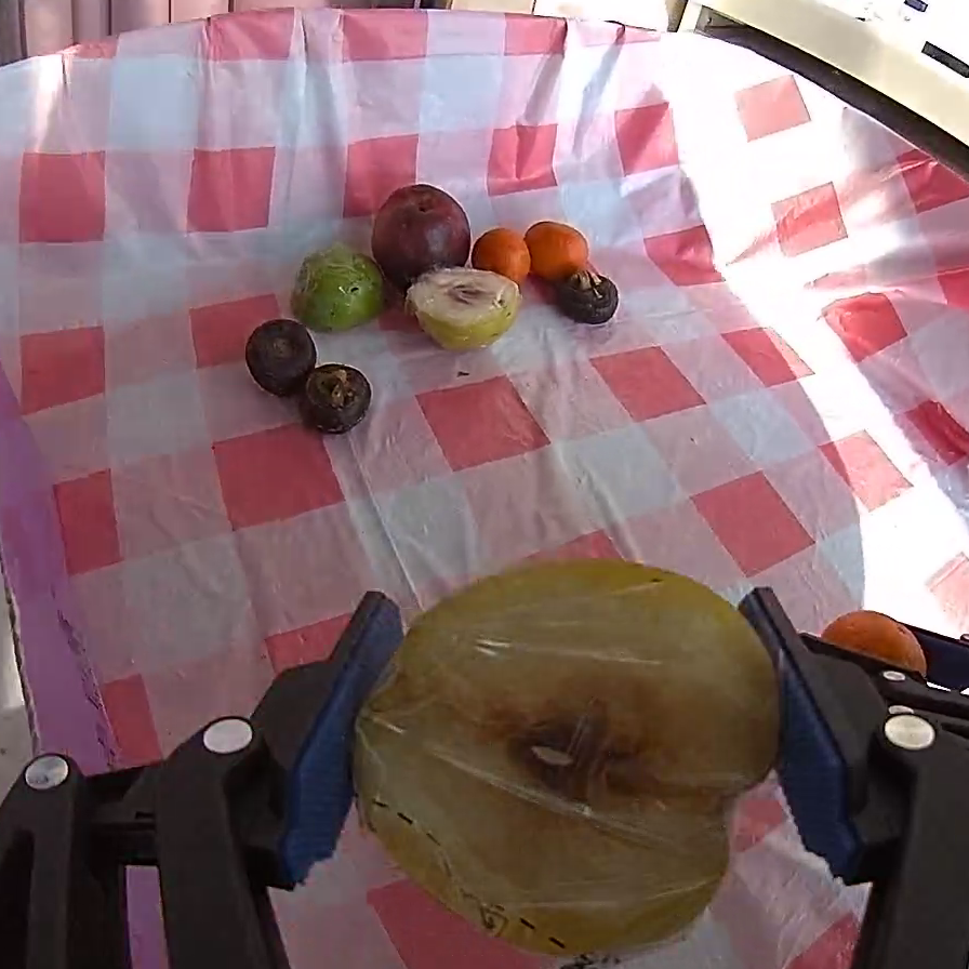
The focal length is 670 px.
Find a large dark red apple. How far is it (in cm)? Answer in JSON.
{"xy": [421, 233], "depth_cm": 38.2}
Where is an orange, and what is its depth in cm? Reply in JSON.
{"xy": [865, 633], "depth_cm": 22.1}
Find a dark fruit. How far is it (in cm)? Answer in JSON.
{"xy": [282, 349], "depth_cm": 32.4}
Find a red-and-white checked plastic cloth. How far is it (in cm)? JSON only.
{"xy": [818, 403], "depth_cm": 44.4}
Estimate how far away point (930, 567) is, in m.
0.368
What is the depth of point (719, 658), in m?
0.095
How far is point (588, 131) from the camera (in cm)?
47.9
